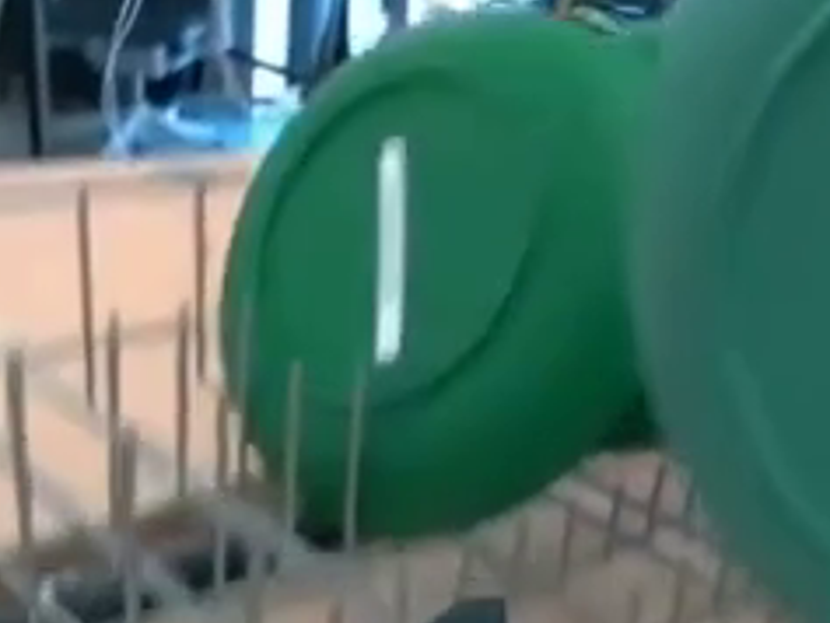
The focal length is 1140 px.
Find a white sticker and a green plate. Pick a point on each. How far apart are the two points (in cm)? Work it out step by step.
White sticker: pixel (397, 145), depth ≈ 47.4 cm
Green plate: pixel (488, 379), depth ≈ 45.0 cm
Offset in the image plane ≈ 10.8 cm
Depth offset = 47.4 − 45.0 = 2.4 cm
Distance = √(offset in the image plane² + depth offset²) = √(10.8² + 2.4²) = 11.1 cm
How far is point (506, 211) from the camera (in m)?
0.447
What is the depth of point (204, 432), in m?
0.653
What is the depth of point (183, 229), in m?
1.043
